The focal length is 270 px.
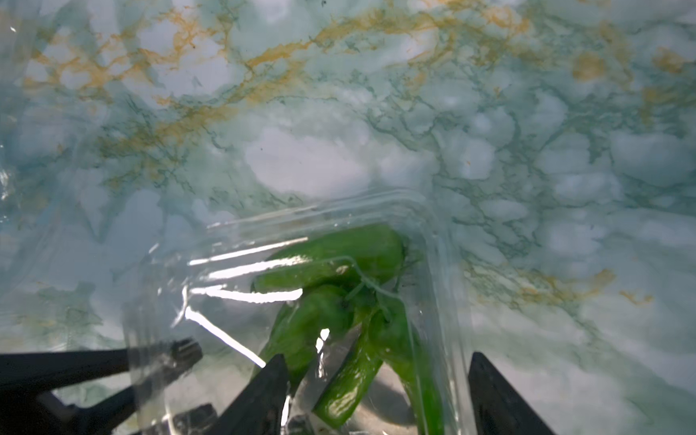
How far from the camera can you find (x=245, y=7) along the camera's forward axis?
0.592ft

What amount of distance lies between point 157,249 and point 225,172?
2.85 inches

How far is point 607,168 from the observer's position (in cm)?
12.4

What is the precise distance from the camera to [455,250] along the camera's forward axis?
0.472 feet

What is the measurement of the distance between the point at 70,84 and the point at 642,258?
385 millimetres

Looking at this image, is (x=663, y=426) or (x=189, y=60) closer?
(x=663, y=426)

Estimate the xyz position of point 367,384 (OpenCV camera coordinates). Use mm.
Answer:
(11, 80, 137)

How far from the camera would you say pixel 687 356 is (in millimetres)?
115

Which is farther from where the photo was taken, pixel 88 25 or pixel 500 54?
pixel 88 25

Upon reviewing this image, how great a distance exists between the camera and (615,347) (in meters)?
0.123

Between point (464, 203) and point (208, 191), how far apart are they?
163 mm

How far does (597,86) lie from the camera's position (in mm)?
126

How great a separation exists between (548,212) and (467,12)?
0.111 meters

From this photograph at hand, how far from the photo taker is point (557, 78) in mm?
131

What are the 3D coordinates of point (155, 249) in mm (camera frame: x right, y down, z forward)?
(-133, 21, 199)

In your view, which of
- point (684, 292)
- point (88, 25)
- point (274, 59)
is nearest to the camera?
point (684, 292)

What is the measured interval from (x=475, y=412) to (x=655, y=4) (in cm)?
19.5

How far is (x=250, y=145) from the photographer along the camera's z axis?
0.586 feet

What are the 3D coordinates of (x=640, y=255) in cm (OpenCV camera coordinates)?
(14.4, 1.8, 12.0)

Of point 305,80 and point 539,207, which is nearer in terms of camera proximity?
point 539,207

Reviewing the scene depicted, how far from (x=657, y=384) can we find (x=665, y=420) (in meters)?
0.016

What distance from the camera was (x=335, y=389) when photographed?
138 mm

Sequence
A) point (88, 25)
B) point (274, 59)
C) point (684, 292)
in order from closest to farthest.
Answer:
point (684, 292), point (274, 59), point (88, 25)
